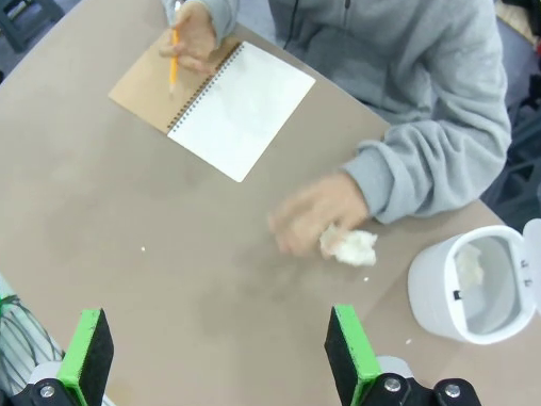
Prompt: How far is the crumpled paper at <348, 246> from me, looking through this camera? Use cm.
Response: I'd estimate 50.2 centimetres.

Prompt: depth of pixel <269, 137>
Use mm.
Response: Around 579 millimetres.

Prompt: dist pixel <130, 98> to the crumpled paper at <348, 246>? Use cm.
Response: Just about 42.1 centimetres.

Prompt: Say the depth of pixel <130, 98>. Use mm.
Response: Pixel <130, 98> sits about 603 millimetres away.

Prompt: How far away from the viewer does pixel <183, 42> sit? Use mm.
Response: The camera is 506 millimetres from pixel <183, 42>.

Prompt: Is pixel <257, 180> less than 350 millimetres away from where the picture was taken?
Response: Nope

